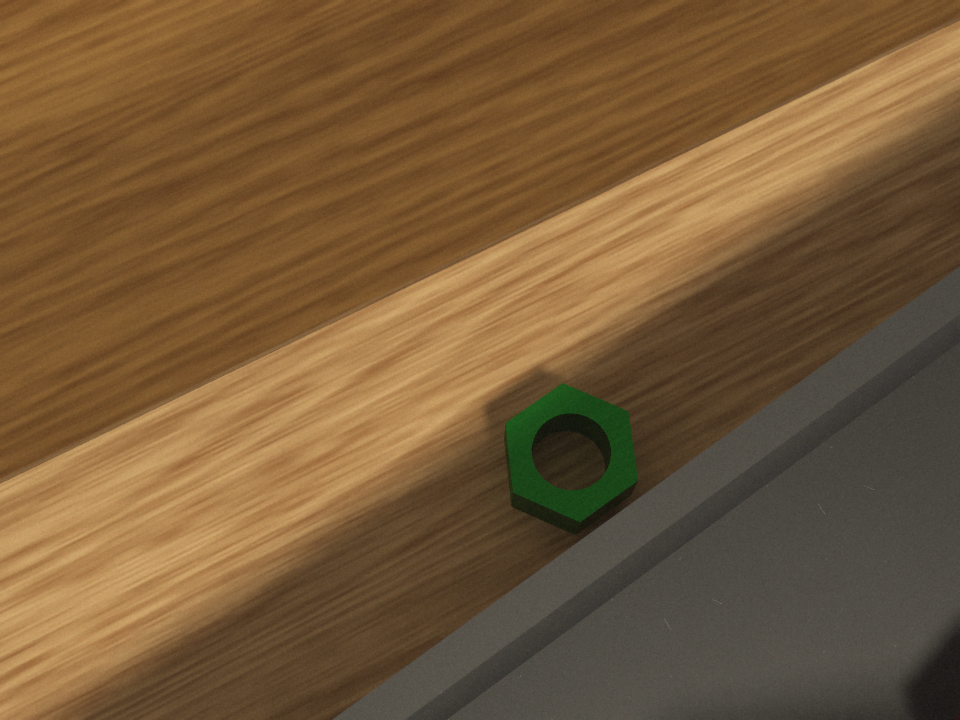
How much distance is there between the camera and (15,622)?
1.180ft

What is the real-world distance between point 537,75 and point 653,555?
3.350 feet

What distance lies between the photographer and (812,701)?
0.352 m

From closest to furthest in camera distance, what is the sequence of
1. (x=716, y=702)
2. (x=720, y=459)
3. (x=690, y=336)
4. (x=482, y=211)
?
(x=720, y=459) < (x=716, y=702) < (x=690, y=336) < (x=482, y=211)

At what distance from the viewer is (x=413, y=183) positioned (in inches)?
49.85

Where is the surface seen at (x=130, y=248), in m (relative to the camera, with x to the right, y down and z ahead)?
(-0.312, -0.100, 1.245)

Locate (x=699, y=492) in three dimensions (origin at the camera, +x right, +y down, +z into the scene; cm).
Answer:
(4.6, 2.8, 29.5)

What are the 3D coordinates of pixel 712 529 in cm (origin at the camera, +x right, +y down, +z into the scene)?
(6.1, 4.4, 36.5)

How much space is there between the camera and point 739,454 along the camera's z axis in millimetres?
297

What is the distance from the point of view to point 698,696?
0.352 m

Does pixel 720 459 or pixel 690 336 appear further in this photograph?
pixel 690 336

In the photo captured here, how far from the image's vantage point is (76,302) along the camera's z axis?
4.029ft

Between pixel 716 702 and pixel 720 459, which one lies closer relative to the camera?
pixel 720 459

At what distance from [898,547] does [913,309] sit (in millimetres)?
83

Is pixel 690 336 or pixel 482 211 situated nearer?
pixel 690 336

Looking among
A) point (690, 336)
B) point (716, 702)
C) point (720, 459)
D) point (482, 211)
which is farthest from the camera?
point (482, 211)

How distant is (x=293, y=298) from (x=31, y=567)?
87.4cm

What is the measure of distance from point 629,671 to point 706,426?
0.069 metres

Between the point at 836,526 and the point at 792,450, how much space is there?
1.82 inches

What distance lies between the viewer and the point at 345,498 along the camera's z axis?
1.216 ft

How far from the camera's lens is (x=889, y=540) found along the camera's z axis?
365mm

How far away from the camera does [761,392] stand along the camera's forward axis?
0.380 m

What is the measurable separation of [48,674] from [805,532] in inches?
7.82
